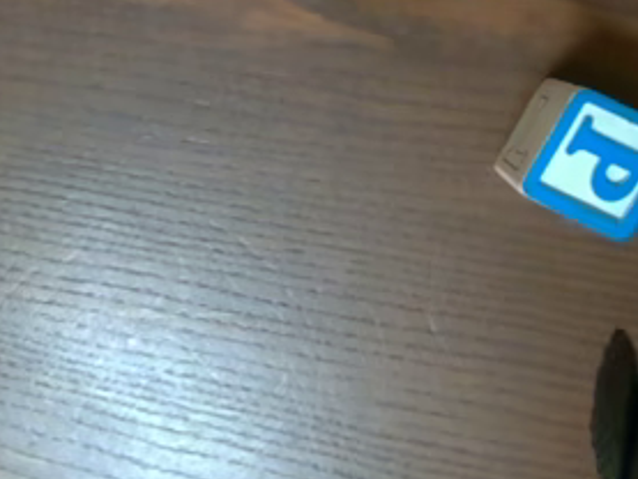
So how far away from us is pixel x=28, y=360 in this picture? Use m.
0.242 m
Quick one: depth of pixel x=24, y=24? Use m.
0.210 m
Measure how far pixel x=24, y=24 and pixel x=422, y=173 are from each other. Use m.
0.126 m
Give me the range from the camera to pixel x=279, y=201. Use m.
0.226 m
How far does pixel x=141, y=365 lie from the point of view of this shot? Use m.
0.242 m
